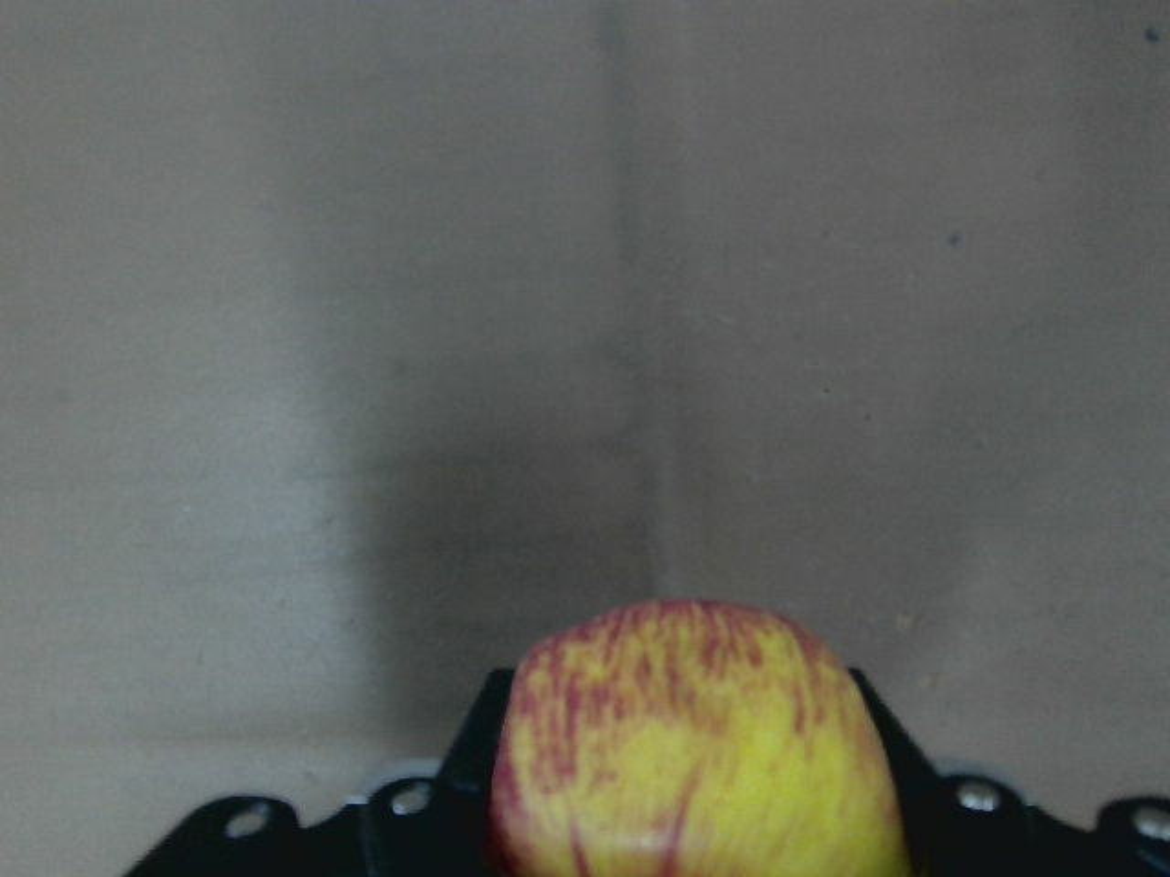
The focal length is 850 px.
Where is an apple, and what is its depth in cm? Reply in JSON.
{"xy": [688, 739], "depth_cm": 10.4}
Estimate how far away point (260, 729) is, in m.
0.177
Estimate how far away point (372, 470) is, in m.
0.163
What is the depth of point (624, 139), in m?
0.146
